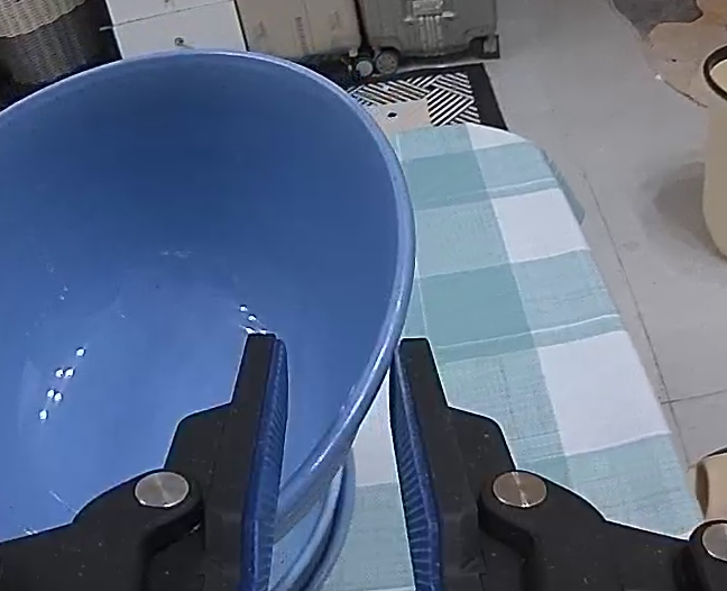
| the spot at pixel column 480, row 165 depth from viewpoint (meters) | 0.589 |
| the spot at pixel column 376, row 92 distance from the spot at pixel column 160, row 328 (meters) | 1.664 |
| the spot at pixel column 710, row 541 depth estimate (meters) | 0.071 |
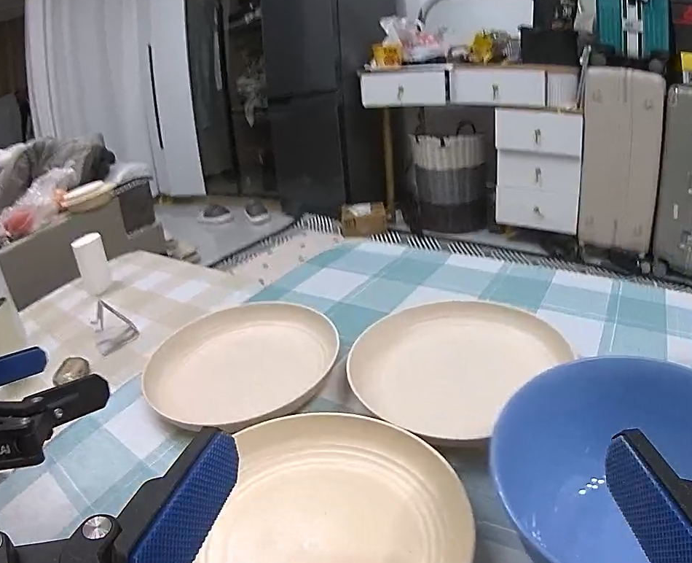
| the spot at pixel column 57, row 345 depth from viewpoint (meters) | 0.777 |
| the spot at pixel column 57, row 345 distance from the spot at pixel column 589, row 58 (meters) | 1.972 |
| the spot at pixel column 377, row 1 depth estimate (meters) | 2.136 |
